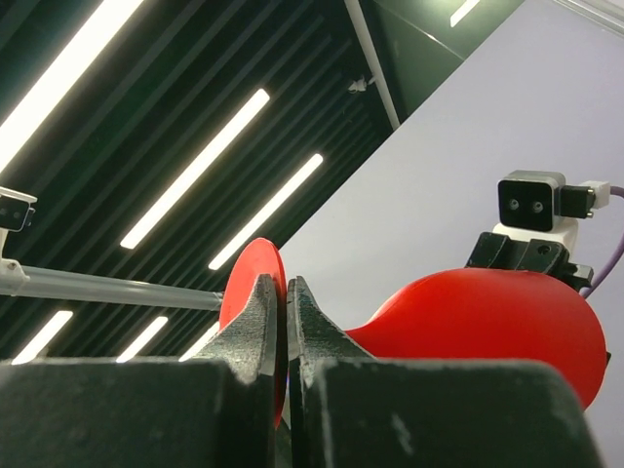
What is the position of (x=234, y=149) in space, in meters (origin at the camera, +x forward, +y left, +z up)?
(2.381, 0.445, 0.480)

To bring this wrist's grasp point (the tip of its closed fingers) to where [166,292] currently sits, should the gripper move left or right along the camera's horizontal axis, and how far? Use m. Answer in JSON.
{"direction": "left", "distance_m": 0.281}

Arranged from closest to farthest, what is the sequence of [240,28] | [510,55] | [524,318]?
[524,318], [510,55], [240,28]

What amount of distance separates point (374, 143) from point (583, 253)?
2.68 meters

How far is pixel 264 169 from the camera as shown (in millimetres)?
2693

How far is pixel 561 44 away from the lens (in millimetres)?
897

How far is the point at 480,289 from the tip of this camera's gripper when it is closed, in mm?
99

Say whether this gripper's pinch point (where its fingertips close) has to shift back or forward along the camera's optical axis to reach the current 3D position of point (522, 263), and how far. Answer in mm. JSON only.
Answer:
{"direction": "forward", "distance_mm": 151}

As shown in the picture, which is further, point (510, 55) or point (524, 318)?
point (510, 55)

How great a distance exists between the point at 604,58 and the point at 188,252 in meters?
2.45

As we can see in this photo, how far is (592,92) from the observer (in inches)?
33.94

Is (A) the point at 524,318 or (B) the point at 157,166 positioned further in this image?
(B) the point at 157,166

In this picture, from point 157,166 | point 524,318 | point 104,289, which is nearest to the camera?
point 524,318

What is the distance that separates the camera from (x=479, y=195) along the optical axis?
90.1 cm

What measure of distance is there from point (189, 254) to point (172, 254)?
0.496 ft

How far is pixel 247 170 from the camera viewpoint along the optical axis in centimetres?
258.7

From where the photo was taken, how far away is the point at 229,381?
1.45 inches

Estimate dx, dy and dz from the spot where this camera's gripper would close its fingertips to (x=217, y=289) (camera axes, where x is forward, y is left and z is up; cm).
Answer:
(325.6, 76.3, -43.3)

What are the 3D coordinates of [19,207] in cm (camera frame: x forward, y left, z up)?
(51.3, 37.3, 3.4)

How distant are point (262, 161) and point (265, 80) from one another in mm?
578

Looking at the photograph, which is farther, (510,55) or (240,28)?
(240,28)

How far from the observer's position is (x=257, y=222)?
303.7 centimetres

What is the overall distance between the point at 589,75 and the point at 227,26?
1.44 m

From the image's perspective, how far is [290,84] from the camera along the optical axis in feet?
7.54

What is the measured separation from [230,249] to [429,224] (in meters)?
2.35

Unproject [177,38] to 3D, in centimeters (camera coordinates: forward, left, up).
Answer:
(168.3, 54.8, 79.6)

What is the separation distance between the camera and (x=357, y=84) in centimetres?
260.8
